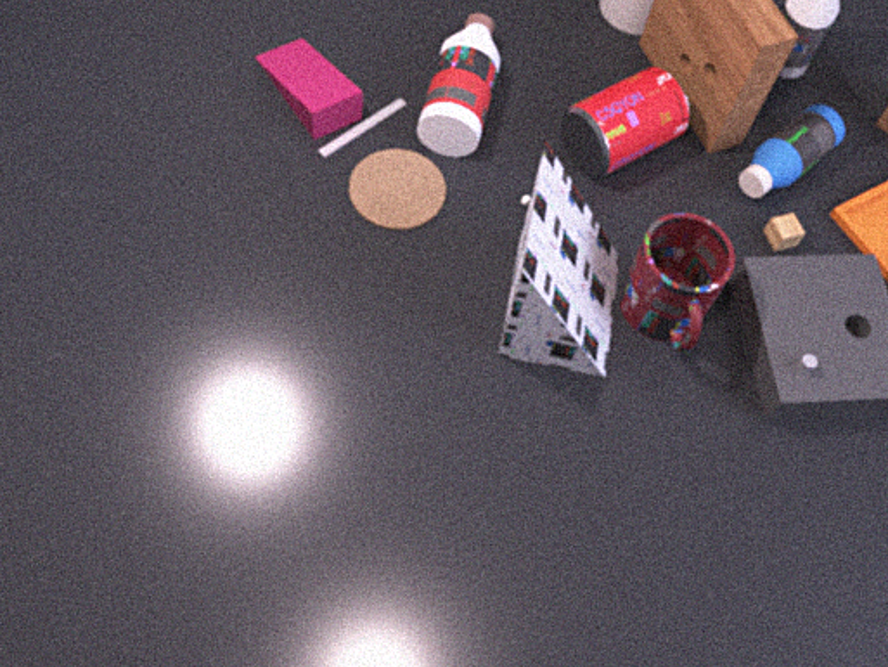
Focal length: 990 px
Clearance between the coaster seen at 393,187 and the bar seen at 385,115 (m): 0.027
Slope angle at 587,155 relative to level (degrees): 90
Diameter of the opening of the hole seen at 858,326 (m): 0.024
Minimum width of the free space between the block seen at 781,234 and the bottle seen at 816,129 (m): 0.027
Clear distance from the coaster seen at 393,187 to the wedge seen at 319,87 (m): 0.046
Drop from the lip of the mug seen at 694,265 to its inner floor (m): 0.085
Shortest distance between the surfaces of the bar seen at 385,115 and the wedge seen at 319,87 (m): 0.006
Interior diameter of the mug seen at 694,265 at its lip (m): 0.071
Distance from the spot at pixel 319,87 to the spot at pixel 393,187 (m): 0.126
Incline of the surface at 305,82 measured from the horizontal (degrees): 18
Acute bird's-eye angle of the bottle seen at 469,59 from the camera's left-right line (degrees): 77
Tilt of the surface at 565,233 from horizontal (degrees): 57
